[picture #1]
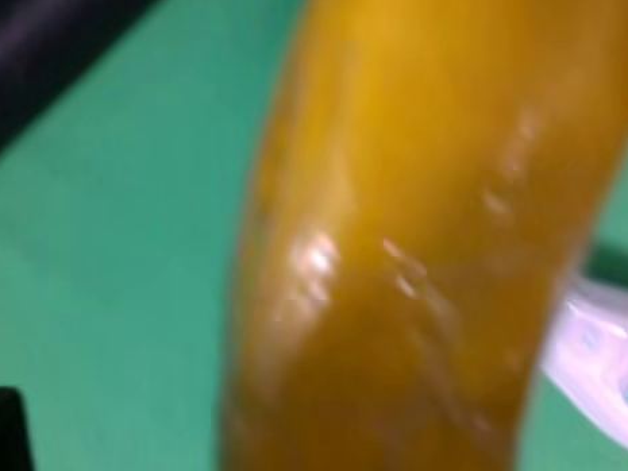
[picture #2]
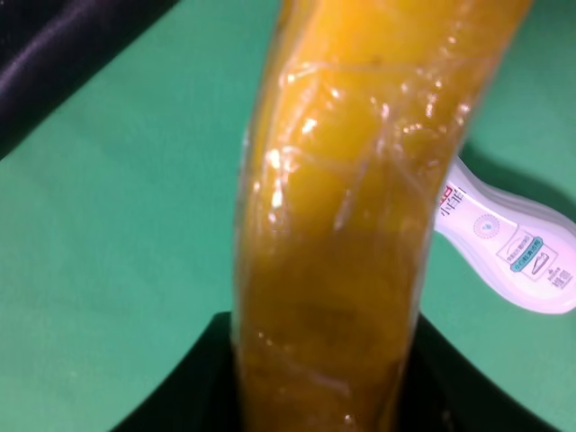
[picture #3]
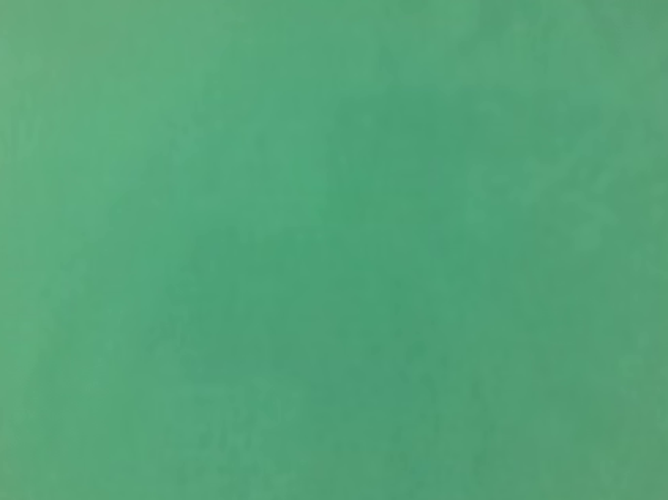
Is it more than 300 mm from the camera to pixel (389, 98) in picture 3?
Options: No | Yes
Yes
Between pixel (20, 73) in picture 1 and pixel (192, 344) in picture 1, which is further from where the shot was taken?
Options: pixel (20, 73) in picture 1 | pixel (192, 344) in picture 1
pixel (192, 344) in picture 1
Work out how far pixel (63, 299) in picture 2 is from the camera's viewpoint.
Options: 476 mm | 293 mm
293 mm
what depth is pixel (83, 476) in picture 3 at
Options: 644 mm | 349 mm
349 mm
